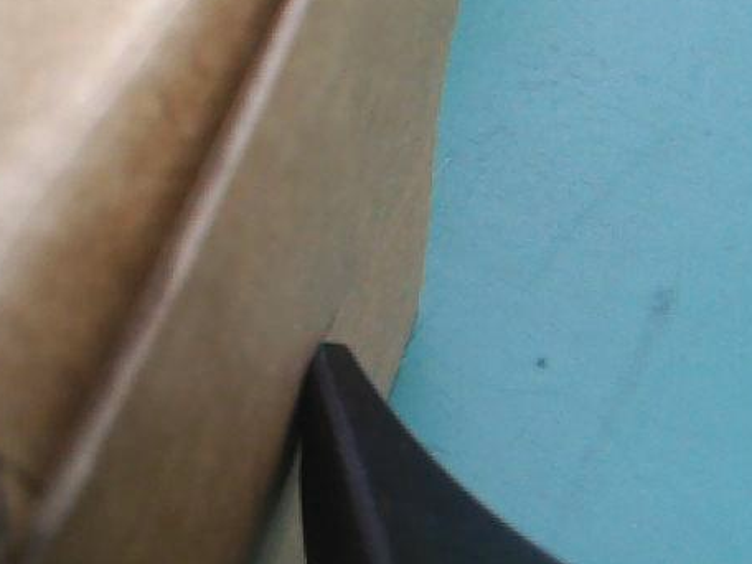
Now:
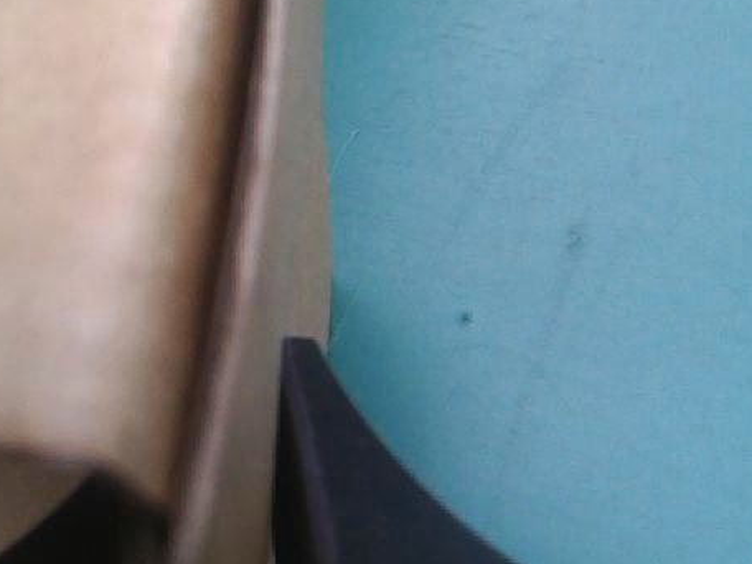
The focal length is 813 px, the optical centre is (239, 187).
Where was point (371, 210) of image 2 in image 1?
[457, 239]
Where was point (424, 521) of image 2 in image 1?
on the gripper
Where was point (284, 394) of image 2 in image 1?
on the gripper
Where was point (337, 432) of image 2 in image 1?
on the gripper
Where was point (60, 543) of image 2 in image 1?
on the gripper
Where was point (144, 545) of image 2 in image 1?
on the gripper
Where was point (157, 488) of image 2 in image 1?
on the gripper
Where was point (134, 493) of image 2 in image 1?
on the gripper
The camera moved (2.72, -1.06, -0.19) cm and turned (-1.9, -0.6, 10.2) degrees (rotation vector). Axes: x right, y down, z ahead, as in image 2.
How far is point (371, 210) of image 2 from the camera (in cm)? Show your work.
Same point in image 1: (457, 239)
Lens distortion: small
Without the rotation = (457, 239) rotated by (1.9, 0.6, -10.2) degrees = (469, 172)
Shift in x = 469 - 371 = 98 px
Pixels from centre = 469 - 239 = 230 px
Depth = (focal length * move right - pixels from centre * move ahead) / shift = (813 * 2.72 - 230 * (-0.19)) / 98 = (2211.36 - (-43.7)) / 98 = 2255.06 / 98 = 23.0 cm
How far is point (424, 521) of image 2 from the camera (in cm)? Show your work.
Same point in image 1: it moves with the camera, so can't triangulate
Depth: about 7.5 cm
